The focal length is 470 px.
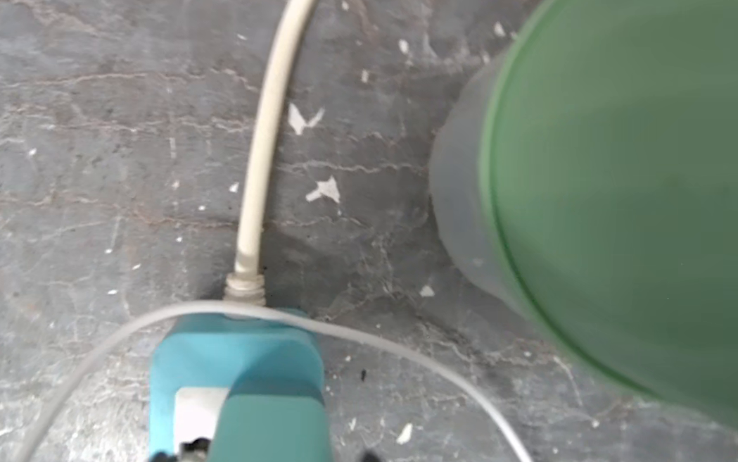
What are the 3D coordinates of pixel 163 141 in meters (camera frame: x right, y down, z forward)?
(-0.070, -0.028, 0.148)

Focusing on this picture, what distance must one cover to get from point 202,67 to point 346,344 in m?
0.10

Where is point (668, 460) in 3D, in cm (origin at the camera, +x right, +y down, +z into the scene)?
(9.3, 6.8, 18.1)

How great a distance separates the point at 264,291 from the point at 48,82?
10.0 centimetres

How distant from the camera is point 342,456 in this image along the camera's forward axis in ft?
0.54

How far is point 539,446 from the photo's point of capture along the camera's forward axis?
17.4cm

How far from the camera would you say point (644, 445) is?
0.18 meters

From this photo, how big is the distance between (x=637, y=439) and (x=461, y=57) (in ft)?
0.42

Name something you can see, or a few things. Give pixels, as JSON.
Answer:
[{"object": "thin white cable", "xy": [55, 404]}, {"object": "mint green grinder", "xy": [716, 184]}, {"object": "thick white cord", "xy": [278, 74]}]

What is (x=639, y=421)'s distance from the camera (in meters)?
0.18

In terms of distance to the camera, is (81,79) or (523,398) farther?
(523,398)

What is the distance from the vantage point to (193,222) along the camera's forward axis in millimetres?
151

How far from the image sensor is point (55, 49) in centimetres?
14.0

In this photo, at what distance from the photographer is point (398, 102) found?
0.16 m

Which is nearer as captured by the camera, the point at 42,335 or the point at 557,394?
the point at 42,335

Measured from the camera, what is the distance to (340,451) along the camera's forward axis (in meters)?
0.16

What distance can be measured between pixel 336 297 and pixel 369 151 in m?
0.05
